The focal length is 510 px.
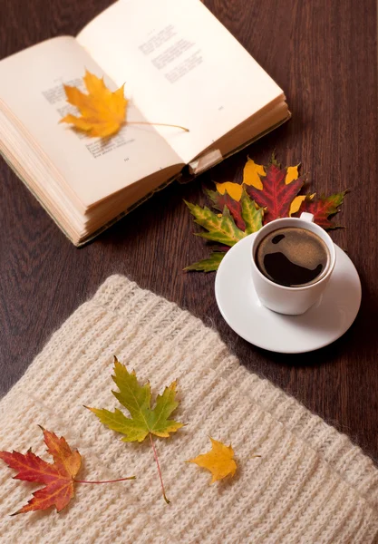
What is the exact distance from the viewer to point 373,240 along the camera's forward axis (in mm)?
769

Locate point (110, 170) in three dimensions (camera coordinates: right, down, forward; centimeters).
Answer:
(-12, -16, 80)

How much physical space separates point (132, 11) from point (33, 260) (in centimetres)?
49

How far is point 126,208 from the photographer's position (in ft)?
2.66

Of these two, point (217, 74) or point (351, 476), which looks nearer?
point (351, 476)

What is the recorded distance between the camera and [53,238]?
2.64 ft

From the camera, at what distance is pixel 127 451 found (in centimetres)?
61

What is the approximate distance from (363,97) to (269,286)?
46 cm

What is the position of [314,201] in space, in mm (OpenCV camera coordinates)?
(194, -109, 797)

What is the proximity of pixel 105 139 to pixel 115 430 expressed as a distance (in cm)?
47

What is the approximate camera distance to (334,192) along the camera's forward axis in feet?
2.65

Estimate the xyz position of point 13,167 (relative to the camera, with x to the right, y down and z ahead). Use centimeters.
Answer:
(-29, -17, 85)

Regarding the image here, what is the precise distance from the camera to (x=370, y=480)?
612 millimetres

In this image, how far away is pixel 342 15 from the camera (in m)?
0.96

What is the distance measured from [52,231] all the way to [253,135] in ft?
1.19

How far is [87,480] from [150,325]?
20 cm

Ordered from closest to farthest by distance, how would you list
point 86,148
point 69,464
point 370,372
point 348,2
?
point 69,464 → point 370,372 → point 86,148 → point 348,2

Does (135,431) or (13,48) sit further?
(13,48)

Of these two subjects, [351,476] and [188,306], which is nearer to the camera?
[351,476]

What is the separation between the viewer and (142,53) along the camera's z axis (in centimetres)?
90

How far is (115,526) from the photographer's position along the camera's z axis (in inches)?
22.4

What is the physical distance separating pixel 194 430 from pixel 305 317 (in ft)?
0.69

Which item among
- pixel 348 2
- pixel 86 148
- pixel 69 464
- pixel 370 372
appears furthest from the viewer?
pixel 348 2
